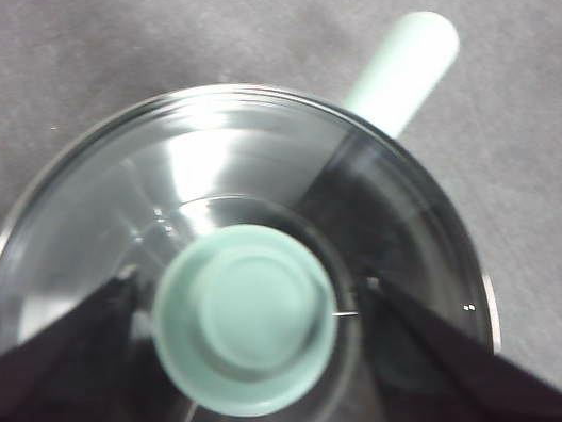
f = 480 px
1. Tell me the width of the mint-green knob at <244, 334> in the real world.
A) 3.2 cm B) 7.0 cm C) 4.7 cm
C
